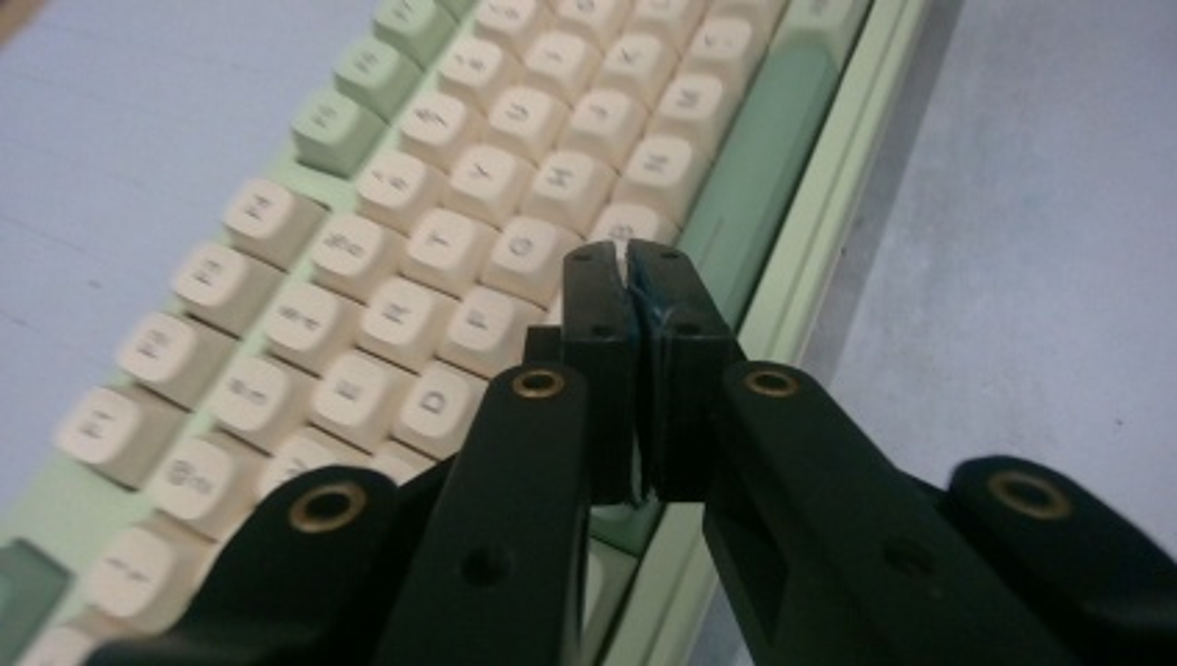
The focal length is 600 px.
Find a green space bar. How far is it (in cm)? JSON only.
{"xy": [734, 226], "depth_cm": 12.0}
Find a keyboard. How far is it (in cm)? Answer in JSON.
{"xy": [520, 129], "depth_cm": 14.2}
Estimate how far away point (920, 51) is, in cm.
16.3
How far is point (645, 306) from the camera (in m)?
0.093
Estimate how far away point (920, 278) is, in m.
0.136
